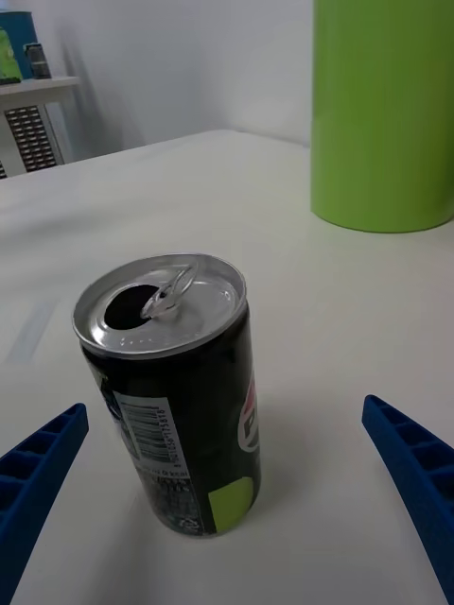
need width of the can
I need it in inches. Around 1.9 inches.
What is the real-world size of the can at its longest? I need it in inches. Around 4.4 inches.
How far from the camera would you say the can is? I need it in inches. Around 4.0 inches.
i need the depth for the green bin
I need it in inches. Around 11.8 inches.
